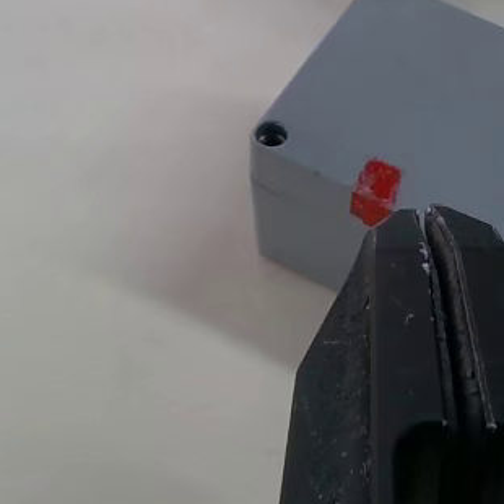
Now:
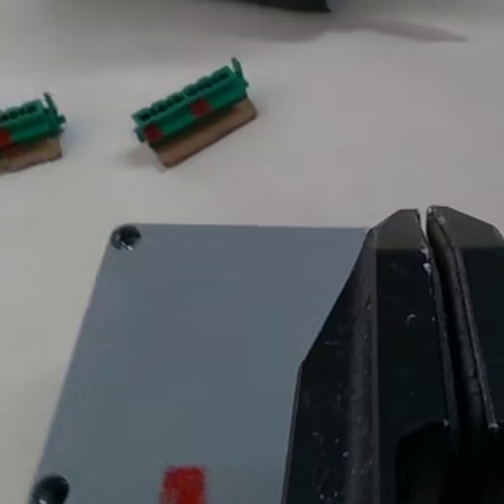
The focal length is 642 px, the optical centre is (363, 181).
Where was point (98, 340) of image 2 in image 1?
[337, 49]
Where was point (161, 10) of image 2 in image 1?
out of view
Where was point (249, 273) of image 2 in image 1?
[478, 54]
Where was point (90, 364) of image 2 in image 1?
[326, 62]
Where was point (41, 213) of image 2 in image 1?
out of view
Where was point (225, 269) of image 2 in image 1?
[458, 42]
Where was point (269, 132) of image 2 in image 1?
out of view
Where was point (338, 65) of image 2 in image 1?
out of view
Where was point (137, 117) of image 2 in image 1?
out of view
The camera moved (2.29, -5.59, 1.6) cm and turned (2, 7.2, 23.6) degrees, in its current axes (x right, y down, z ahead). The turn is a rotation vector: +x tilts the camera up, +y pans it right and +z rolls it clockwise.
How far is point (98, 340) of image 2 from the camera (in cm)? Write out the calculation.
Match in image 1: (337, 49)
Lens distortion: small
With the camera's turn undone = (337, 49) rotated by (-2, -7.2, -23.6) degrees = (211, 108)
Parallax in y = 108 - 340 = -232 px
Pixels from centre = 108 - 181 = -73 px
Depth = (focal length * move down - pixels from centre * move ahead) / parallax = (642 * (-5.59) - (-73) * 1.6) / (-232) = (-3588.78 - (-116.8)) / (-232) = -3471.98 / (-232) = 15.0 cm
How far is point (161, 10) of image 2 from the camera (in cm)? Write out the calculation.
Match in image 1: out of view, so can't triangulate
Depth by eye ≈ 30.0 cm
